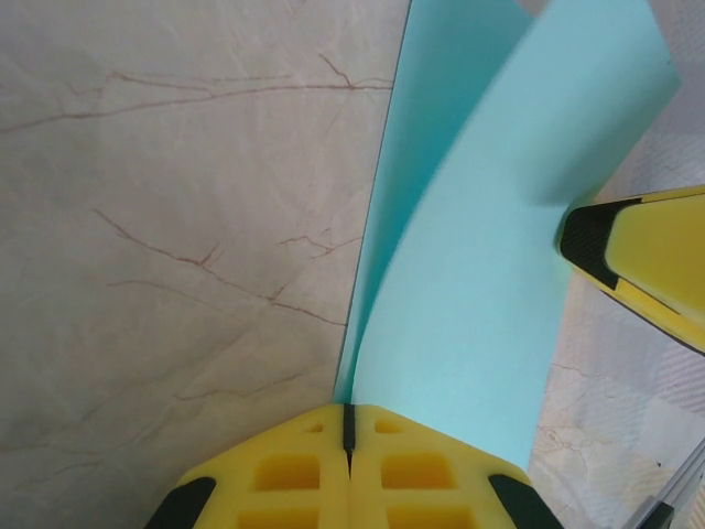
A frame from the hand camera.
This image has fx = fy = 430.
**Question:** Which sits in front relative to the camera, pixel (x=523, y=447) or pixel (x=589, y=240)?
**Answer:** pixel (x=589, y=240)

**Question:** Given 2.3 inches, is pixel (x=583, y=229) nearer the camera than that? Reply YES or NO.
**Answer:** NO.

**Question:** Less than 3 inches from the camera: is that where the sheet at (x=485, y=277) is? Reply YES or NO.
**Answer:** NO.

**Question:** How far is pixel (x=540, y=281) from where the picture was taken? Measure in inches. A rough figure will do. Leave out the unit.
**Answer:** 5

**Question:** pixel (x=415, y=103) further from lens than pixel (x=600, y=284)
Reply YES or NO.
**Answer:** NO.

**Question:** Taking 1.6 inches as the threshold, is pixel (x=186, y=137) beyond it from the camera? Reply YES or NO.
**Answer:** YES.

